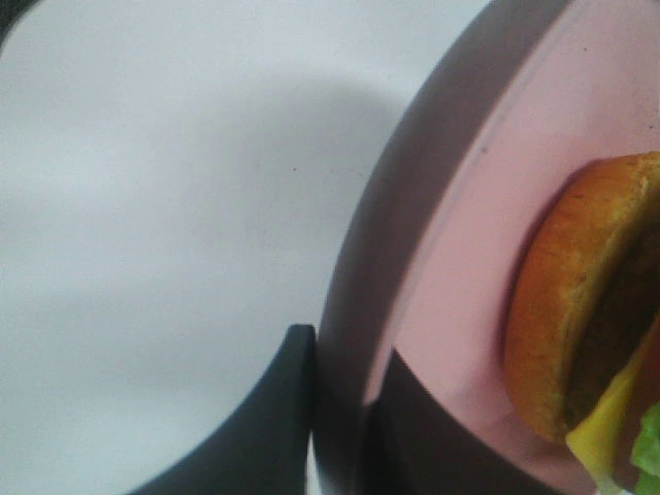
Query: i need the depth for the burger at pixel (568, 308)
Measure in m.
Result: 0.133 m
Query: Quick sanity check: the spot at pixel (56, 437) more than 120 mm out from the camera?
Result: yes
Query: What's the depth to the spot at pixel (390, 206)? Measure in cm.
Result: 7.8 cm
